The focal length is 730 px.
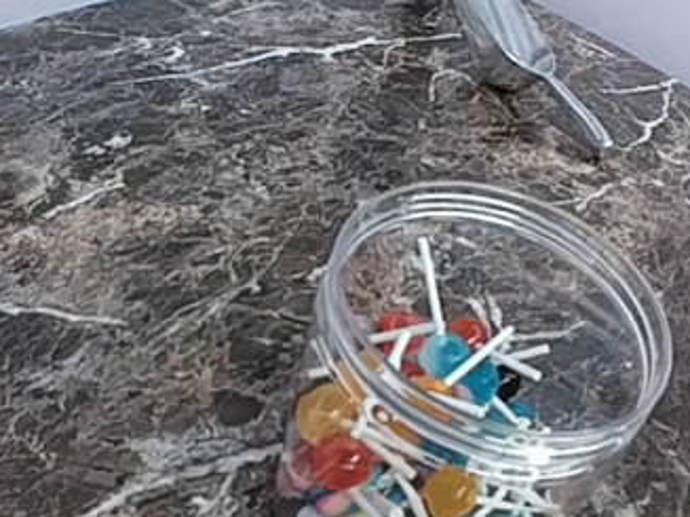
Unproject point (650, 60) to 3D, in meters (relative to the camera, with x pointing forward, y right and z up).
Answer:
(0.655, 0.302, 0.195)

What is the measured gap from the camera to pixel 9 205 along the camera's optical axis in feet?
0.985

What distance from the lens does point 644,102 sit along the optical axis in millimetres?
514

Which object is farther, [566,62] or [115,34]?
[566,62]

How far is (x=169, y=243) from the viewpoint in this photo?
0.982 feet

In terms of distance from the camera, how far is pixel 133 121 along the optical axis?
36.7 centimetres

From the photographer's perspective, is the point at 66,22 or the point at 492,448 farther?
the point at 66,22

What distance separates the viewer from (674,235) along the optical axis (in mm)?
382

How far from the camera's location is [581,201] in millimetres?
387

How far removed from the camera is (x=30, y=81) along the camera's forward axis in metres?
0.384

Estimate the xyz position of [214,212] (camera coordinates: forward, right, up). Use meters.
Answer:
(0.321, -0.058, 0.021)

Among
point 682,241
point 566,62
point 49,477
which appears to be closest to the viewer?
point 49,477

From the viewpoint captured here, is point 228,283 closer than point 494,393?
No

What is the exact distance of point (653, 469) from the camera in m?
0.255

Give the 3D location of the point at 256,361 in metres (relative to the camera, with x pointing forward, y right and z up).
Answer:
(0.260, -0.032, -0.038)

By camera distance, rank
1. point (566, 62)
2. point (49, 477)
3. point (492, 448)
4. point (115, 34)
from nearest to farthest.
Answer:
point (492, 448) → point (49, 477) → point (115, 34) → point (566, 62)

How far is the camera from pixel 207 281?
0.941 ft

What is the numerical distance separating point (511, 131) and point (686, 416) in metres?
0.211

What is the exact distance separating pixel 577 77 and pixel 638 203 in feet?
0.525

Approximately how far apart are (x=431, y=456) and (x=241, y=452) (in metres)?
0.081

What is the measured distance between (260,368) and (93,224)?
10.4 cm

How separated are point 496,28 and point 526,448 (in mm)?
359

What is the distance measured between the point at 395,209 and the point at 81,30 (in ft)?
1.131
